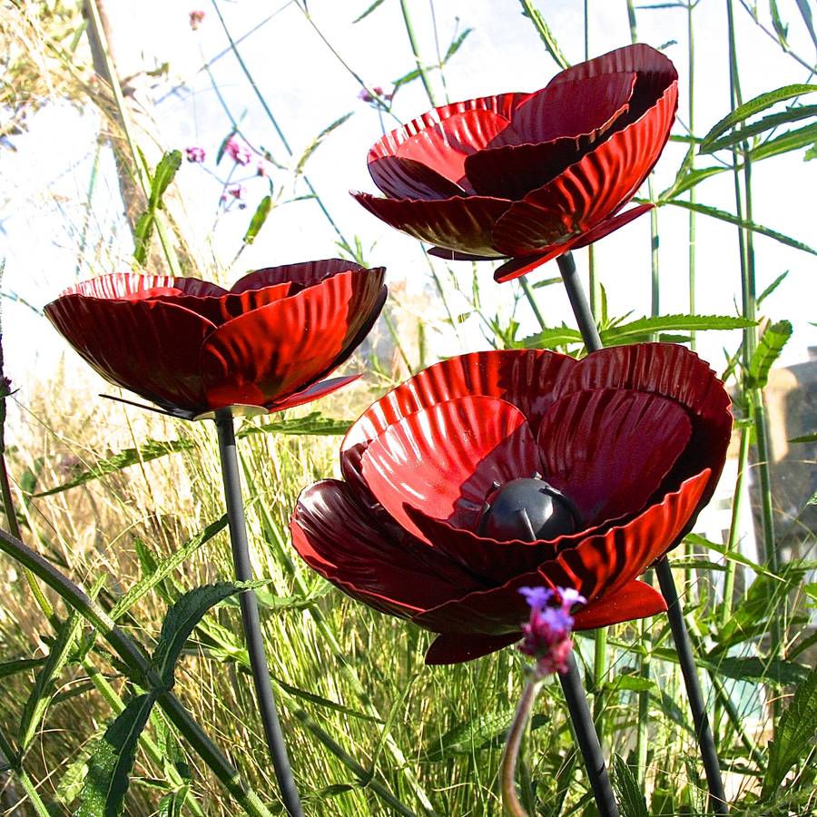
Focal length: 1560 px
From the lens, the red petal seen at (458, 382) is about twenty-one inches away.
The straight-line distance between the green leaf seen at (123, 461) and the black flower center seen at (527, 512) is sixteen inches.
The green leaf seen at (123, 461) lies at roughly thirty-two inches from the camera.
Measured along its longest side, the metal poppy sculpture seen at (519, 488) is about six inches.
